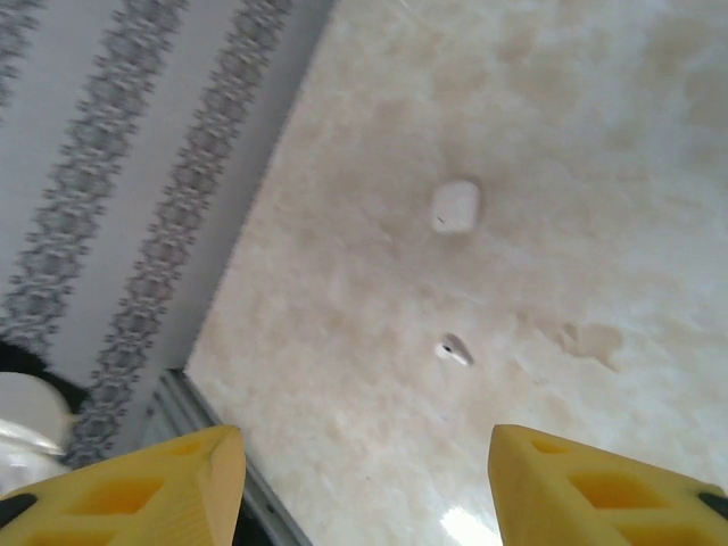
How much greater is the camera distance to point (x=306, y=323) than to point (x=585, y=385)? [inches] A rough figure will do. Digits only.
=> 9
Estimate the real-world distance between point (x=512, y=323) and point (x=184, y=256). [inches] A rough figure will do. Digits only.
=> 21
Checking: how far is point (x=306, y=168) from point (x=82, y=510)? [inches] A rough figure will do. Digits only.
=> 22
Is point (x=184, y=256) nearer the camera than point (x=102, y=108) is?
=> no
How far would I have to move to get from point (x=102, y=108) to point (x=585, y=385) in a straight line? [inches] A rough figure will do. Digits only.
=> 25
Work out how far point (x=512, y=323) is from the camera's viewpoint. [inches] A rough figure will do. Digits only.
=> 13
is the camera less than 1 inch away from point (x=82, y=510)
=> no
